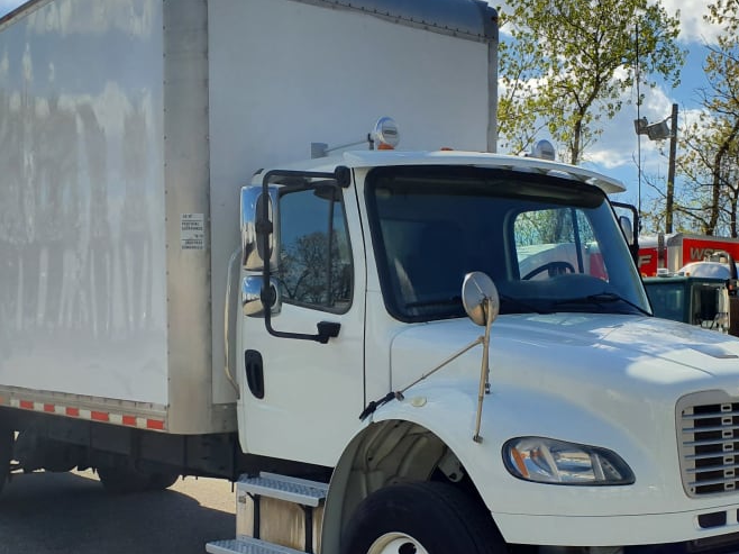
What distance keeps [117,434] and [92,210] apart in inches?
61.0

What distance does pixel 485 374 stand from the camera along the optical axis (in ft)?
13.6

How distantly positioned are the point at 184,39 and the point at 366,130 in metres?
1.35

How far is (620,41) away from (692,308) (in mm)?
12771

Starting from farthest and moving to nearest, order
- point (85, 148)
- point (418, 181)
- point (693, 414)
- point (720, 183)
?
point (720, 183) → point (85, 148) → point (418, 181) → point (693, 414)

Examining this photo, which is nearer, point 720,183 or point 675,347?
point 675,347

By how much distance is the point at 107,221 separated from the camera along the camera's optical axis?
6.50 m

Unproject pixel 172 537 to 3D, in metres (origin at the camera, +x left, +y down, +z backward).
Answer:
(1.63, 2.16, -8.45)

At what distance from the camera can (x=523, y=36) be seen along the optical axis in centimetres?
2797

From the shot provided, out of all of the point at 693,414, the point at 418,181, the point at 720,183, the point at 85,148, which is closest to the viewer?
the point at 693,414

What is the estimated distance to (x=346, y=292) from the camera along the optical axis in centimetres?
518

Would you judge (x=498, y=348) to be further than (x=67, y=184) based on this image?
No

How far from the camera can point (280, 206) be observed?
562 cm

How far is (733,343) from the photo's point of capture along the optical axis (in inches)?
194

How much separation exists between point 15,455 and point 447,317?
18.3ft

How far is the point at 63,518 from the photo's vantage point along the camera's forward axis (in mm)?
9315

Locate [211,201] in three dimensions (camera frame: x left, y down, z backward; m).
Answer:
(0.89, -0.42, -5.86)

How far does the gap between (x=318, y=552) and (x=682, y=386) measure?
6.78 ft

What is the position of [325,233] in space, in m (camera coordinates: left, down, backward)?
(0.23, -0.22, -5.32)

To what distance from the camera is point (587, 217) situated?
5.83m

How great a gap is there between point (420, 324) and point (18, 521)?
578 centimetres

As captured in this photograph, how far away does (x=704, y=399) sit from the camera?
4.16 meters
